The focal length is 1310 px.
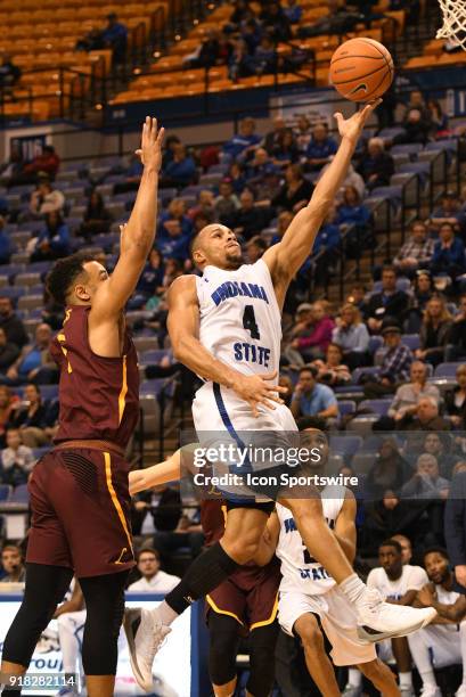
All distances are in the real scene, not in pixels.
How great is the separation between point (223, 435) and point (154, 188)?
4.63 ft

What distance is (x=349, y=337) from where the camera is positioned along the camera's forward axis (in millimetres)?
14586

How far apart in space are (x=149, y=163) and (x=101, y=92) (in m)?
19.7

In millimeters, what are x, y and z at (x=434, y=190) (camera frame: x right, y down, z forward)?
(2812, -2200, 18219)

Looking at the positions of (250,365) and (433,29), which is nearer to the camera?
(250,365)

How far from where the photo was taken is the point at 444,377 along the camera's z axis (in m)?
13.0

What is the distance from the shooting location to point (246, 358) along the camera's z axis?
22.0ft

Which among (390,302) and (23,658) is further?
(390,302)

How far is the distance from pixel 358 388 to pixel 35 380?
4719 mm

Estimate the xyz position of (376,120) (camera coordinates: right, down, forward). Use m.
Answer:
(2.26, -3.60, 20.58)

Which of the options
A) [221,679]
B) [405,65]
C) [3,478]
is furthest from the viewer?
[405,65]

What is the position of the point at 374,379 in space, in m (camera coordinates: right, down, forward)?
(1.48, 0.33, 13.71)

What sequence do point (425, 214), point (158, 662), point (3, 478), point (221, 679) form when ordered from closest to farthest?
point (221, 679) → point (158, 662) → point (3, 478) → point (425, 214)

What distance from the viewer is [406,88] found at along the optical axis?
2100cm

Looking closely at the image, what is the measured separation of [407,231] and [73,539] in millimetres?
12255

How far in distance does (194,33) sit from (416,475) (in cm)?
1665

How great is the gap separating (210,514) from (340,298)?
352 inches

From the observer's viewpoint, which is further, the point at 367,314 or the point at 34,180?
the point at 34,180

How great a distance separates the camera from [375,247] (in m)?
17.4

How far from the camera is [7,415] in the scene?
51.3ft

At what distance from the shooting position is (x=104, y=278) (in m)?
6.31

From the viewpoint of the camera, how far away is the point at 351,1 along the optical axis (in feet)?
72.8

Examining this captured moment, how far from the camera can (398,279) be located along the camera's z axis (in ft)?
50.8
